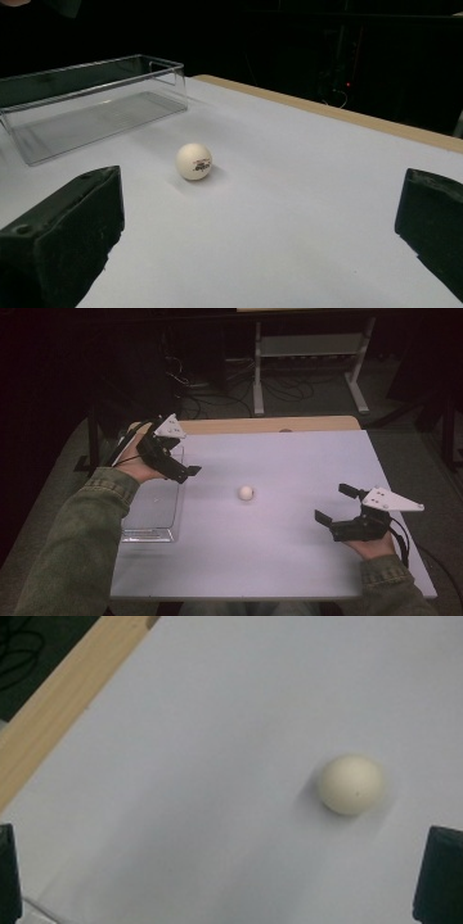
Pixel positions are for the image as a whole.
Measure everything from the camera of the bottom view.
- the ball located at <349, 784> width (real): 1.6 inches
